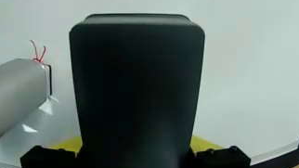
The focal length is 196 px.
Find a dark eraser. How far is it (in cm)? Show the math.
Pixel: (136, 108)
Edges: (77, 113), (195, 113)
Apparent size = 195 - 77 = 118 px
True size: about 5.1 cm
Distance = focal length * true size / apparent size = 196 * 5.1 / 118 = 8.5 cm
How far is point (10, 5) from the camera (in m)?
0.195
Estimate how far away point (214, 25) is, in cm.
18.0
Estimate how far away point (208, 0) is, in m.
0.176
